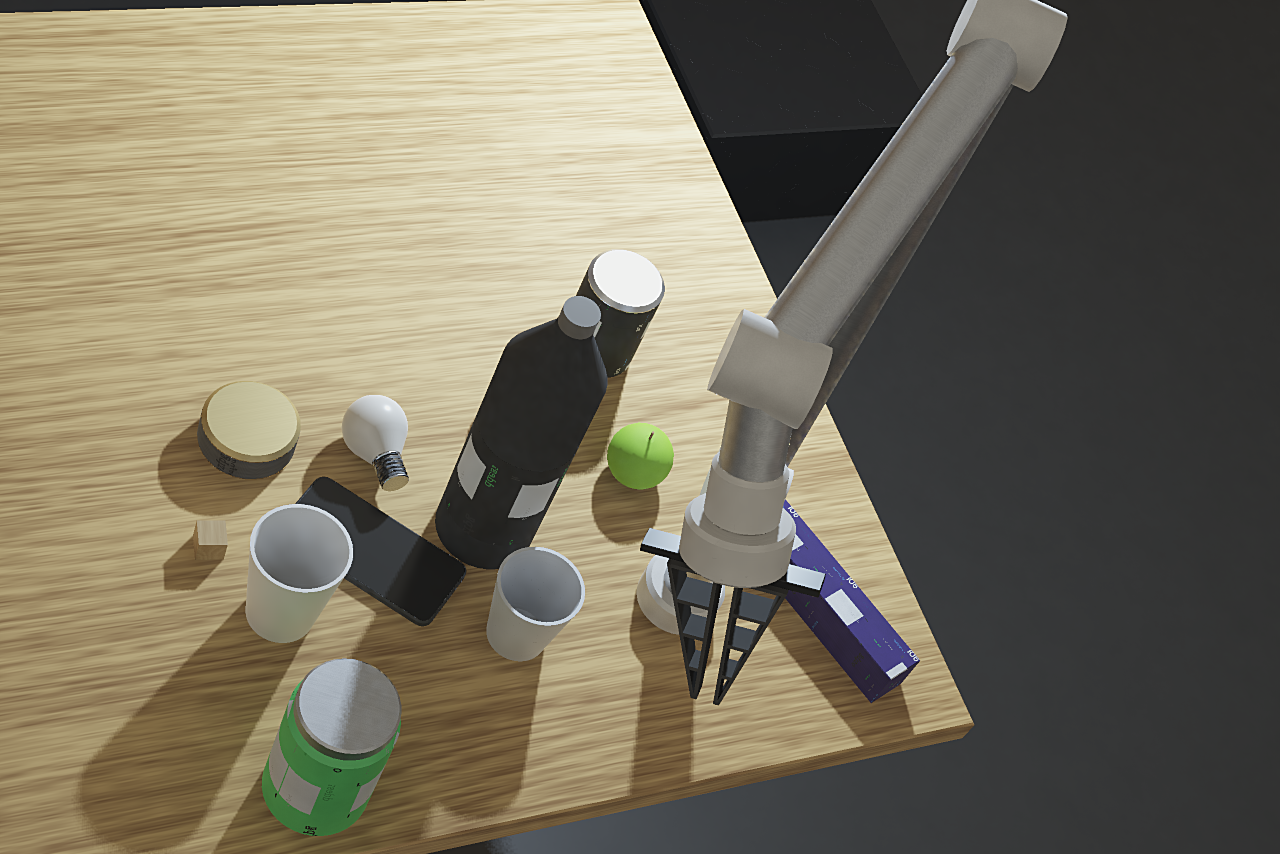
What depth does the camera see the can at (622, 303) at? Answer in centimeters. Number only.
Answer: 189
Which is farther out, the bottle at (523, 437) or point (397, 99)?
Answer: point (397, 99)
Measured from the camera, is point (118, 68) farther than point (253, 761)?
Answer: Yes
how far away is the jar at (331, 747) from the camera in this shot
Answer in centimeters. Number only.
Answer: 151
For point (338, 777) and point (287, 435), whose distance to the camera is larger?
Answer: point (287, 435)
Range to point (1172, 314)? Answer in centimeters. Number only.
Answer: 366
I need to know if point (890, 303) is closer than 800 cm to the camera.
Answer: Yes
